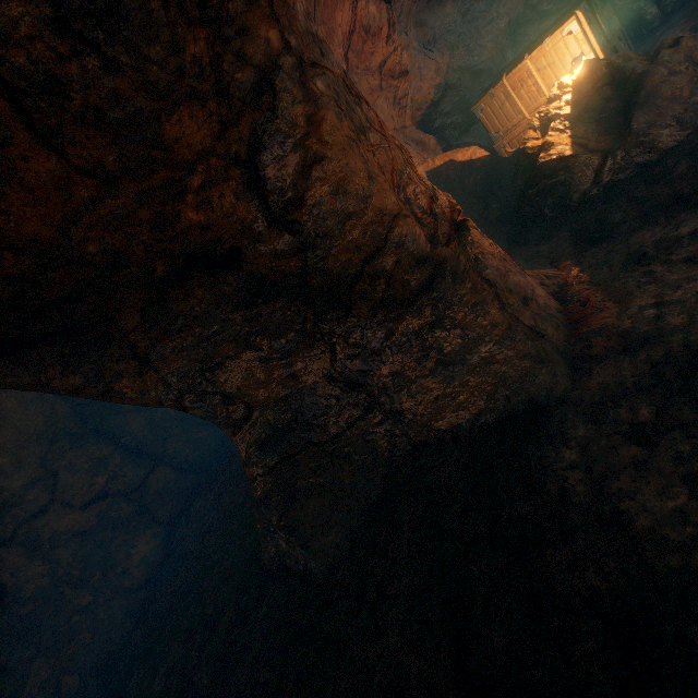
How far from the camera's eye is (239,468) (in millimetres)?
7168

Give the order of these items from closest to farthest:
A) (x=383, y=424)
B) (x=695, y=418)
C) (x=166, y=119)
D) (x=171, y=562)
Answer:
(x=166, y=119), (x=695, y=418), (x=383, y=424), (x=171, y=562)

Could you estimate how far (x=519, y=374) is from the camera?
9.69 feet

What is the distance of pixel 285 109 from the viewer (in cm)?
235

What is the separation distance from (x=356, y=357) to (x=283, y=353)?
80cm

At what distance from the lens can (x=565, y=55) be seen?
6.02 metres

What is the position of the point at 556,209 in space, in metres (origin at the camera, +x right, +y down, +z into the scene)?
(3.13, -2.10, 5.27)

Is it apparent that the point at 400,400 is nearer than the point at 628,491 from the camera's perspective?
No

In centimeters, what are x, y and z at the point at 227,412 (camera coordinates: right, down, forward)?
(-135, 71, 387)

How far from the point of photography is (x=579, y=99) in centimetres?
525

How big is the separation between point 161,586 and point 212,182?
6872mm

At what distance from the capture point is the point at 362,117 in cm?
281

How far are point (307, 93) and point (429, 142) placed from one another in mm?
7461

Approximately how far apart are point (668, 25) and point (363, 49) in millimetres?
6959

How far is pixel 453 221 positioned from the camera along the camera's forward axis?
342 centimetres

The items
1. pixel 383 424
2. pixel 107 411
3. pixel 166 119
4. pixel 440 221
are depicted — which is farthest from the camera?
pixel 107 411

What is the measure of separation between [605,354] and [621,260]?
4.29 feet

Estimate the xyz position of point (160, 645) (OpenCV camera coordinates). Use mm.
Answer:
(-2554, 4020, 4738)

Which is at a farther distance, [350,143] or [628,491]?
[350,143]

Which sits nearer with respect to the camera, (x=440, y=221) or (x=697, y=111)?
(x=440, y=221)

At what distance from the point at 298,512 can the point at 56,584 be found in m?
5.60

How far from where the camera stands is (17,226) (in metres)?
2.04

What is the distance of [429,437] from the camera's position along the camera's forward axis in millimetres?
3389
